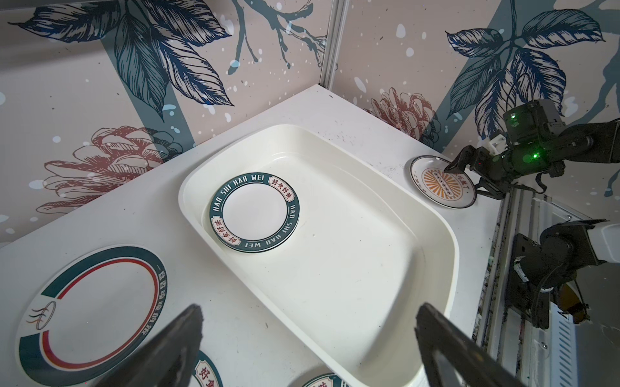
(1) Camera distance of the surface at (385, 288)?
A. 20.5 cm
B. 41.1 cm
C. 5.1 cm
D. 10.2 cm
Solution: B
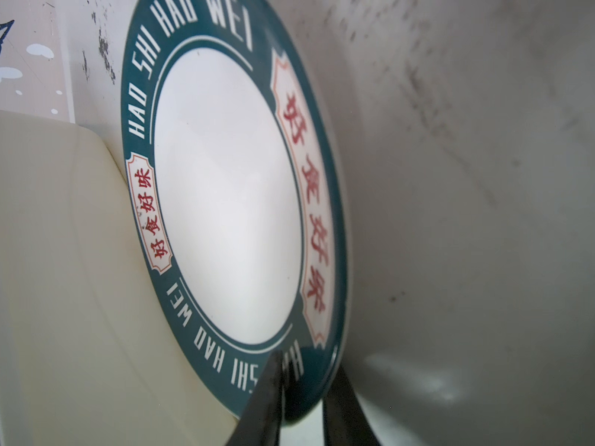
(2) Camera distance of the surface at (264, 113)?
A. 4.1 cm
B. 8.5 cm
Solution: B
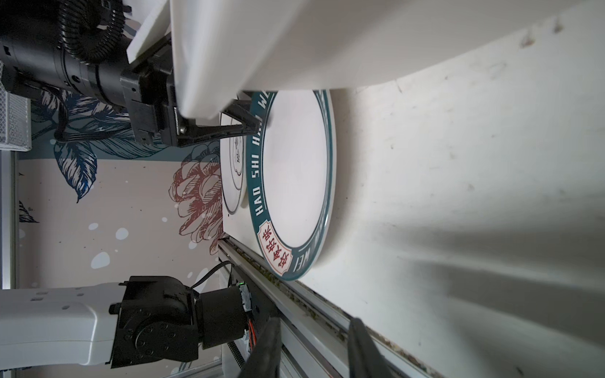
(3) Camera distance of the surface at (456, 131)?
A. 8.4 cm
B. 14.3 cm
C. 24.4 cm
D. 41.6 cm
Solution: A
